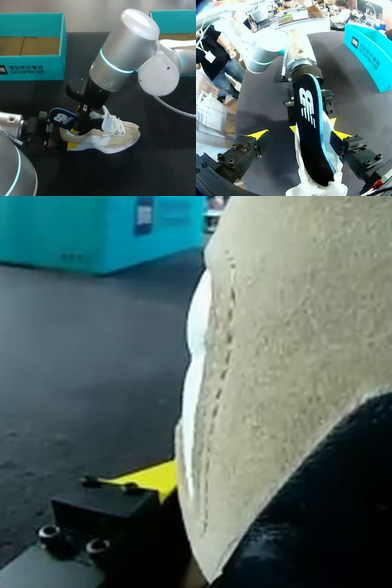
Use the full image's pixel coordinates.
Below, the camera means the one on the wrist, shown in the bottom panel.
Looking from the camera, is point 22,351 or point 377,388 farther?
point 22,351

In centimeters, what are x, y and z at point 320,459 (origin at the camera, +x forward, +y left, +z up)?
(5.5, -1.6, -1.0)

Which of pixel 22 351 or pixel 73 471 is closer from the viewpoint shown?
pixel 73 471

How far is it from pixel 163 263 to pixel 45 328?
12.61 inches

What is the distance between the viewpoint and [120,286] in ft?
1.484

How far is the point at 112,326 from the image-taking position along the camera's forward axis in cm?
32.9

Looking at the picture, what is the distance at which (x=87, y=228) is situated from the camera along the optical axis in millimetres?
480

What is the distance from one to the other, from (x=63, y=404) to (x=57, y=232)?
36.6 cm

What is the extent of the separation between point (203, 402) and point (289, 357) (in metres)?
0.017

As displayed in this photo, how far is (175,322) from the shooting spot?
347 mm

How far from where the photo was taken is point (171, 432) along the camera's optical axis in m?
0.195

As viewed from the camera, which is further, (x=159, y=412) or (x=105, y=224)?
(x=105, y=224)

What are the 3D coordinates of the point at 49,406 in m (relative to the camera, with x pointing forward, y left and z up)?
(0.210, 0.078, -0.011)

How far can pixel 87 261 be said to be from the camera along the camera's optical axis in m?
0.498

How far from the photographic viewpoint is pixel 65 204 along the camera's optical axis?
47.8 centimetres

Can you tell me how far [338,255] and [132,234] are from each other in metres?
0.530

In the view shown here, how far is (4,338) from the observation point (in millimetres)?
295
